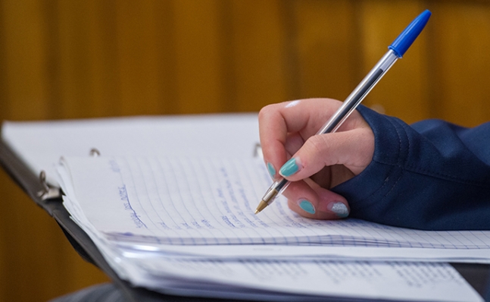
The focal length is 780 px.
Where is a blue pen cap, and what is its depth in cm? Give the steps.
Position in the image: (410, 34)
Endpoints: (394, 52), (429, 11)
Apparent size = sqrt((429 - 394)^2 + (52 - 11)^2) = 54 px
Physical size: about 3.2 cm
Distance from the camera = focal length * physical size / apparent size = 780 * 3.2 / 54 = 46.2 cm
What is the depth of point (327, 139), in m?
0.428
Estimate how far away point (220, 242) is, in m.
0.379
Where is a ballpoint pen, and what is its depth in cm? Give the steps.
Position in the image: (358, 93)
Endpoints: (255, 213), (429, 11)
Apparent size = sqrt((429 - 255)^2 + (213 - 11)^2) = 267 px
Physical size: about 15.3 cm
Distance from the camera = focal length * physical size / apparent size = 780 * 15.3 / 267 = 44.7 cm
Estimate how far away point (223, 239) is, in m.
0.381
